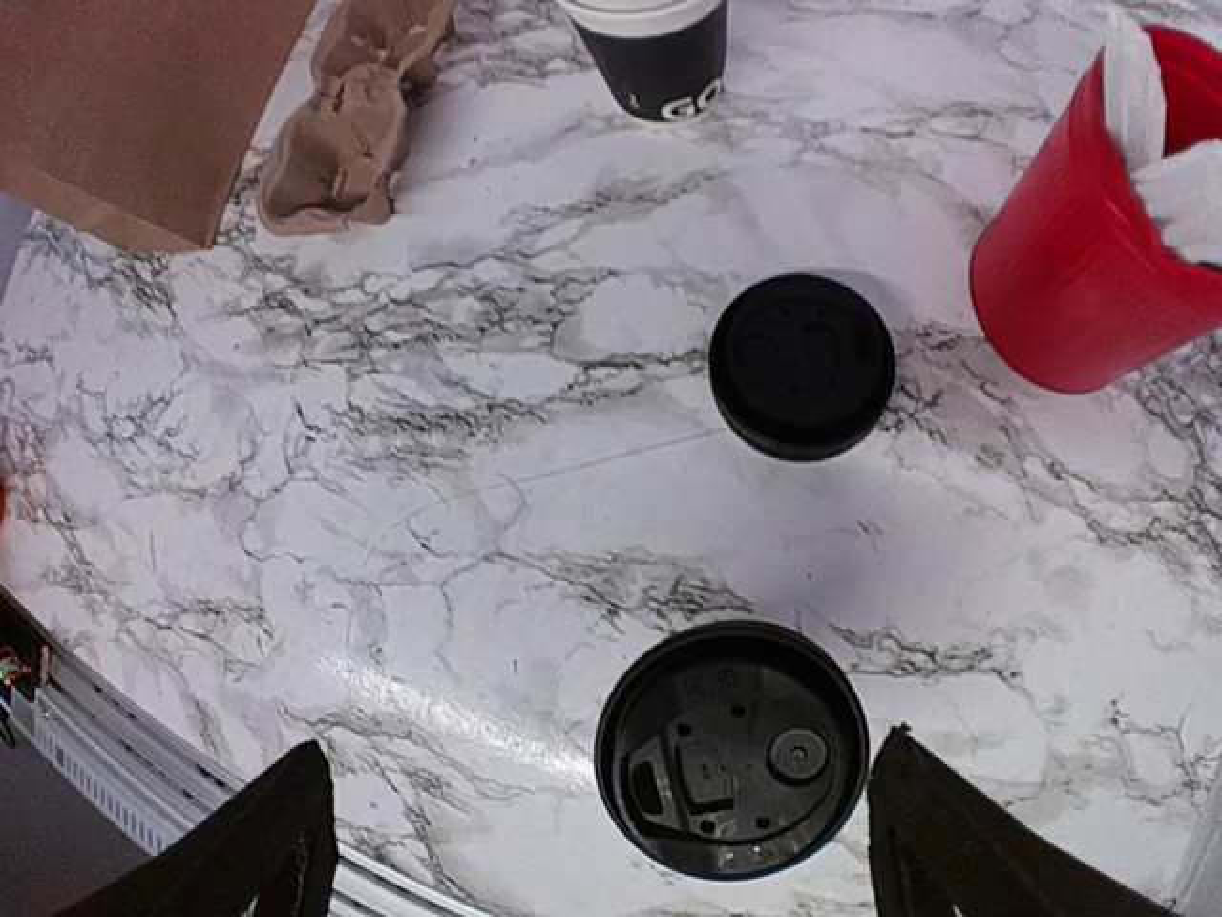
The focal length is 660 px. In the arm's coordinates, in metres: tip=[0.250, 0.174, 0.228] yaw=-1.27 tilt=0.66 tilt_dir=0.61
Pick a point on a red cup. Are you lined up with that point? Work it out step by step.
Red cup: at (1083, 297)
Going straight down, the gripper lands at: (677, 679)
Offset right in the picture ≈ 0.158 m
Offset up in the picture ≈ 0.123 m
Picture right, in the arm's axes = (cos(yaw), sin(yaw)) = (cos(-1.27), sin(-1.27)) = (0.296, -0.955)
Picture up, in the arm's axes = (-sin(yaw), cos(yaw)) = (0.955, 0.296)
Move = offset right * picture right + offset up * picture up = 0.158 * (0.296, -0.955) + 0.123 * (0.955, 0.296) = (0.164, -0.114) m
New position = tip + move = (0.250, 0.174) + (0.164, -0.114) = (0.414, 0.060) m
Length of the move = sqrt(0.164^2 + (-0.114)^2) = 0.200 m
Lined up (within 0.02 m)? 0.200 >= 0.02, so no
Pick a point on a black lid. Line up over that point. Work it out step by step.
Black lid: at (799, 354)
Going straight down, the gripper lands at: (677, 679)
Offset right in the picture ≈ 0.049 m
Offset up in the picture ≈ 0.125 m
Picture right, in the arm's axes = (cos(yaw), sin(yaw)) = (cos(-1.27), sin(-1.27)) = (0.296, -0.955)
Picture up, in the arm's axes = (-sin(yaw), cos(yaw)) = (0.955, 0.296)
Move = offset right * picture right + offset up * picture up = 0.049 * (0.296, -0.955) + 0.125 * (0.955, 0.296) = (0.134, -0.010) m
New position = tip + move = (0.250, 0.174) + (0.134, -0.010) = (0.384, 0.164) m
Length of the move = sqrt(0.134^2 + (-0.010)^2) = 0.134 m
Already lined up (within 0.02 m)? 0.134 >= 0.02, so no
